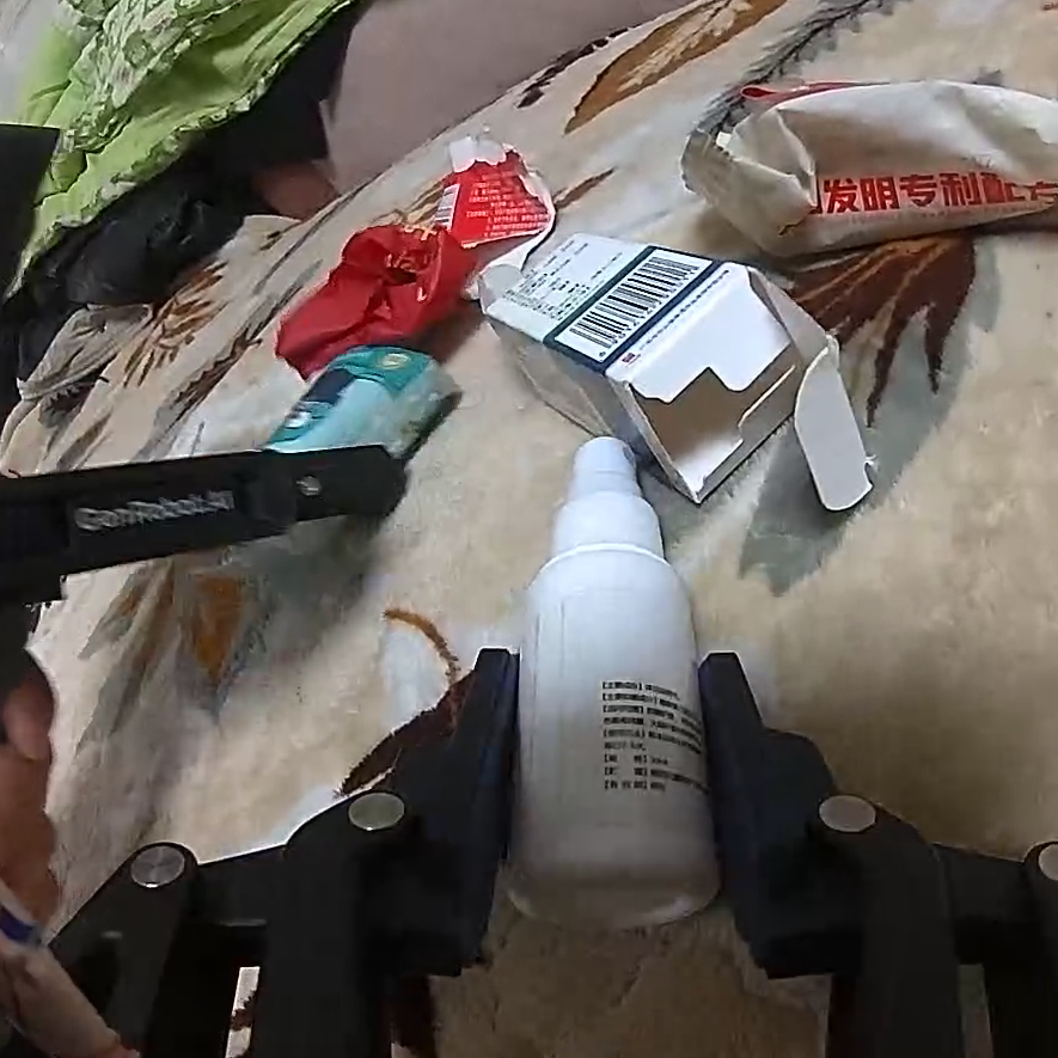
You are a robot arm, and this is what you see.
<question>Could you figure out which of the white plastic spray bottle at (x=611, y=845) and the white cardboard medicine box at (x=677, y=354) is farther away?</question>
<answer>The white cardboard medicine box.</answer>
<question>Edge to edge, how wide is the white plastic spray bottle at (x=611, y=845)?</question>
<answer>2.7 centimeters.</answer>
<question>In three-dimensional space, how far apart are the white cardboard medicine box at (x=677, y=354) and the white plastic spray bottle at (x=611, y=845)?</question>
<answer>8.8 centimeters.</answer>
